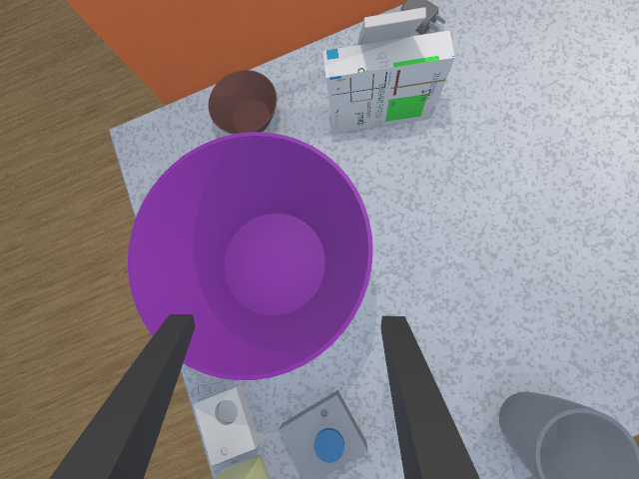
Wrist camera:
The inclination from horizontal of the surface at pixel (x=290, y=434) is 0°.
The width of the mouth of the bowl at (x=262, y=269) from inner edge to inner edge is 22 centimetres.
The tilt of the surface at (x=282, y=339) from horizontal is 67°.
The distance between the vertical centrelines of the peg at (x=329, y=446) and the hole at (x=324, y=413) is 3 centimetres.
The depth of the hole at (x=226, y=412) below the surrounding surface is 1 centimetre.
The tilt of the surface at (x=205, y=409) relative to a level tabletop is 0°.
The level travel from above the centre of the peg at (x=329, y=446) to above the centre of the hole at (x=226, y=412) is 12 centimetres.
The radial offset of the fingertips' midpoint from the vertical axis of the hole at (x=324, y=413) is 11 centimetres.
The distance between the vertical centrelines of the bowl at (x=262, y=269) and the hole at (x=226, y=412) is 17 centimetres.
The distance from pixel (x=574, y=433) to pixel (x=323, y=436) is 25 centimetres.
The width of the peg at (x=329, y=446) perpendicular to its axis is 3 centimetres.
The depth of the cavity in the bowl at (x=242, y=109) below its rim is 4 centimetres.
